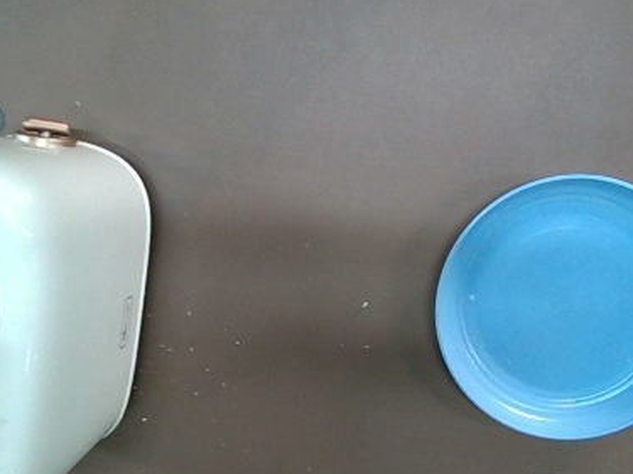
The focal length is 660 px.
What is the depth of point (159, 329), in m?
0.504
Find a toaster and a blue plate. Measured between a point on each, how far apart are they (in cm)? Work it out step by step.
Toaster: pixel (29, 220), depth ≈ 33.3 cm
Blue plate: pixel (573, 290), depth ≈ 49.0 cm
Offset in the image plane ≈ 32.8 cm
Depth offset = 49.0 − 33.3 = 15.7 cm
Distance = √(offset in the image plane² + depth offset²) = √(32.8² + 15.7²) = 36.4 cm
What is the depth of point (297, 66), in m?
0.470
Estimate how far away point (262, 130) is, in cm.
47.8
